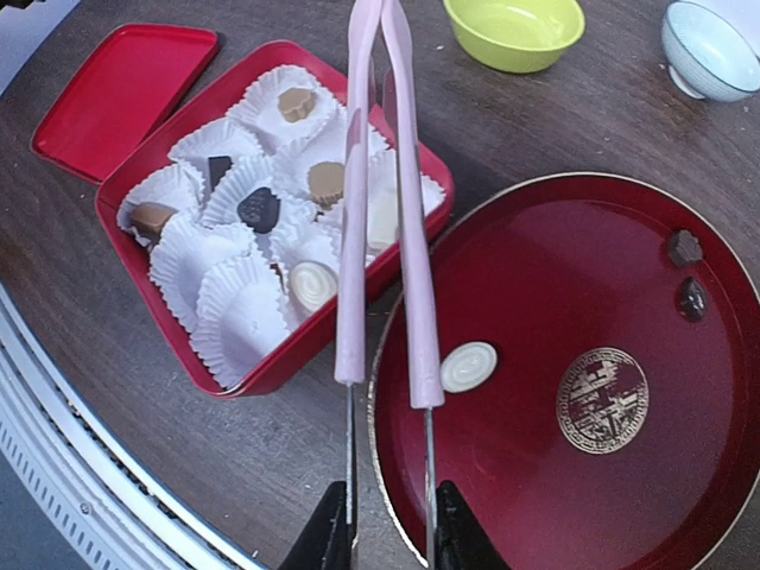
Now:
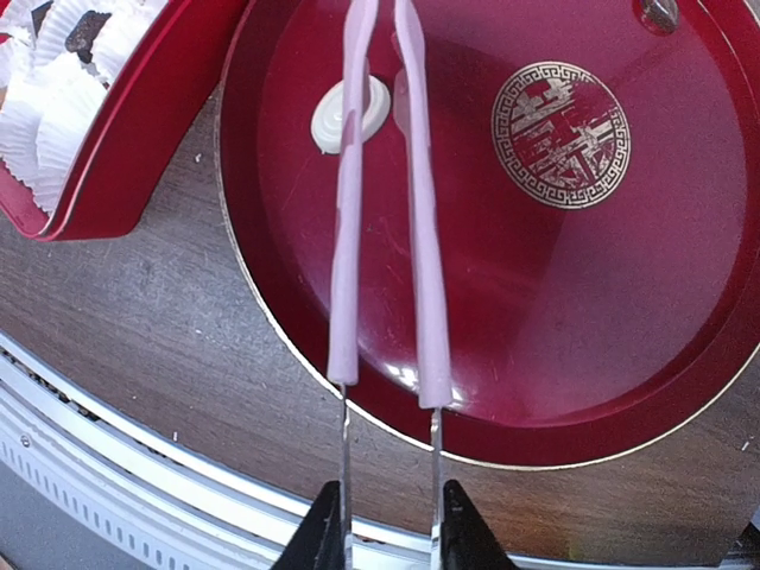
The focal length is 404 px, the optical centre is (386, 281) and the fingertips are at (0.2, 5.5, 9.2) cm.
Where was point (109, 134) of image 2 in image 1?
[291, 348]
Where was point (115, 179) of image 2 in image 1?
[282, 368]
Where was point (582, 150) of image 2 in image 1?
[613, 414]
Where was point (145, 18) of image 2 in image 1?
[324, 231]
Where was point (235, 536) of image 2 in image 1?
out of view
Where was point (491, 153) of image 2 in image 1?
[552, 411]
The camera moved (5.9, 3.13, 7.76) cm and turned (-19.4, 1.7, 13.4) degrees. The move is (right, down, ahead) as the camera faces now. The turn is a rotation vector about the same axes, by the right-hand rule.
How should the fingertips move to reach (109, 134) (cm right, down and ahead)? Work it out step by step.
Match in image 1: (291, 348)
Lens distortion: too large to triangulate
Depth by eye: about 12.8 cm
Right of the camera: about -11.1 cm
Down from the camera: about -5.9 cm
Offset = (right, down, depth) - fingertips = (-11.1, -5.9, 12.8) - (0.2, 5.5, 9.2) = (-11.3, -11.4, 3.6) cm
Between the fingers? no
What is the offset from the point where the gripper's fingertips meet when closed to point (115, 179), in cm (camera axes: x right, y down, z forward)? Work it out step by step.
Match in image 1: (282, 368)
Lens distortion: too large to triangulate
Depth by eye: about 14.7 cm
Right of the camera: about -12.0 cm
Down from the camera: about -4.5 cm
Offset = (right, down, depth) - fingertips = (-12.0, -4.5, 14.7) - (0.2, 5.5, 9.2) = (-12.2, -10.0, 5.5) cm
Between the fingers? no
